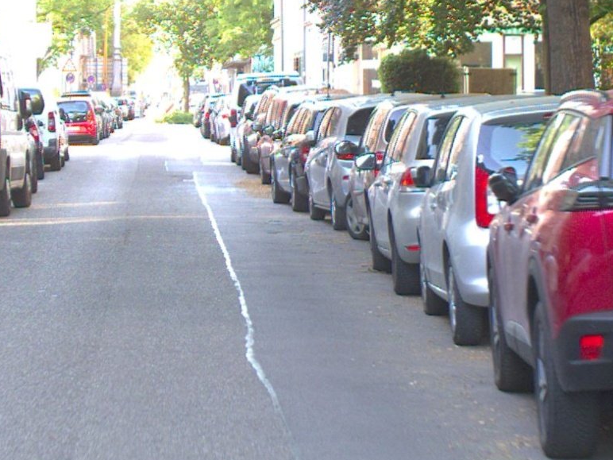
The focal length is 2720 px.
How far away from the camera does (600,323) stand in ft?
36.2

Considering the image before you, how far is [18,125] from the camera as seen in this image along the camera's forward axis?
33085 millimetres

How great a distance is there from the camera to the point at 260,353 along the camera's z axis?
1612 cm

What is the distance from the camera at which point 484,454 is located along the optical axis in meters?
11.8

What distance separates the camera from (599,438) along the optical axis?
1136 cm

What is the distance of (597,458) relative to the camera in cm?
1138

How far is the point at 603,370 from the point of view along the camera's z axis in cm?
1103

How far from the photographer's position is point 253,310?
19.3 metres
